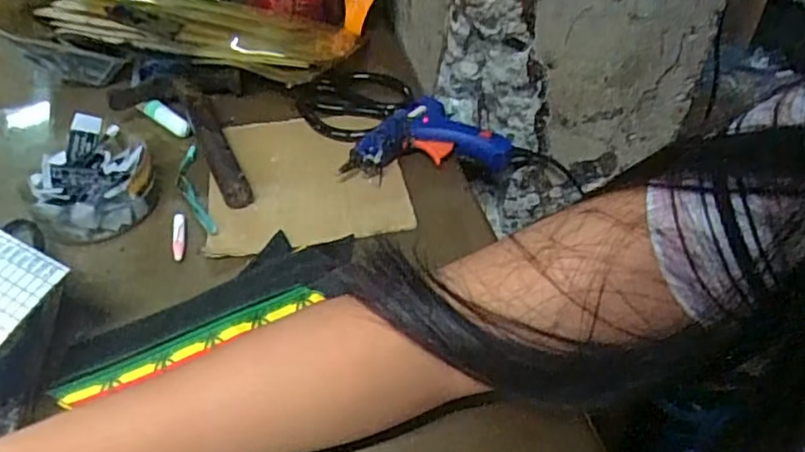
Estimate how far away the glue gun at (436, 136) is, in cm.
54.2
